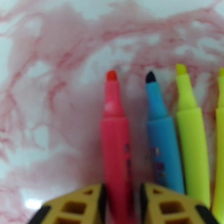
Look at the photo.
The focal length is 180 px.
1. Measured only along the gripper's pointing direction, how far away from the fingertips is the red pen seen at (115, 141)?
0.5 inches.
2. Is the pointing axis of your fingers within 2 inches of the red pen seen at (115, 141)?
Yes.
